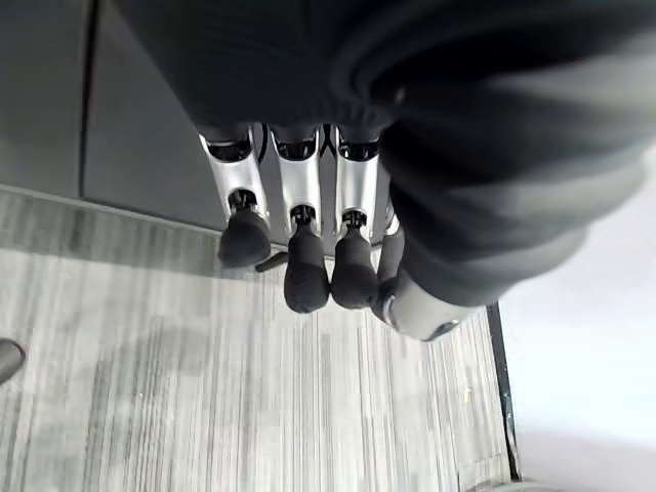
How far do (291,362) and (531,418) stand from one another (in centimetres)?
104.4

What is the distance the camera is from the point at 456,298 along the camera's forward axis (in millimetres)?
135

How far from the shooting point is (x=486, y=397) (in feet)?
4.319

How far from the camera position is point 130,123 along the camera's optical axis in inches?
6.52

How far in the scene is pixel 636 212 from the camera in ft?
3.650

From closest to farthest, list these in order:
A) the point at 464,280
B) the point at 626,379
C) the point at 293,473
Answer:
the point at 464,280 < the point at 293,473 < the point at 626,379

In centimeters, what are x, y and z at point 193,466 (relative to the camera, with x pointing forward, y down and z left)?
(64.4, 40.5, 28.4)

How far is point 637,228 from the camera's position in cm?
110.7

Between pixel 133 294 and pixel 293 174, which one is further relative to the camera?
pixel 133 294

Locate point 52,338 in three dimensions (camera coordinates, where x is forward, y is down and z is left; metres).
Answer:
(0.547, 0.127, 0.481)

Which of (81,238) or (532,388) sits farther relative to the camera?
(532,388)

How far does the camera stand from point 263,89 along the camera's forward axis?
2.49 inches

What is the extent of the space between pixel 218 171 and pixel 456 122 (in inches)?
4.26

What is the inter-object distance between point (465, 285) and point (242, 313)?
703mm

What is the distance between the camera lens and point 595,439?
3.620ft

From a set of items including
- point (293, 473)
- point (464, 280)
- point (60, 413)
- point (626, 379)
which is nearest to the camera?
point (464, 280)

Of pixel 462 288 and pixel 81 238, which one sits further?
pixel 81 238

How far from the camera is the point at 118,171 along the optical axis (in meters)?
0.260

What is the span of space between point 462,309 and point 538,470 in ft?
4.707

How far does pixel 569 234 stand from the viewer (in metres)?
0.067

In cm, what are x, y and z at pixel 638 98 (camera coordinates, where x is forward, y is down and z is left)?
(4.3, -2.3, -4.1)

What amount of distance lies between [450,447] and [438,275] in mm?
1265

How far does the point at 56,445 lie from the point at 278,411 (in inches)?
16.26
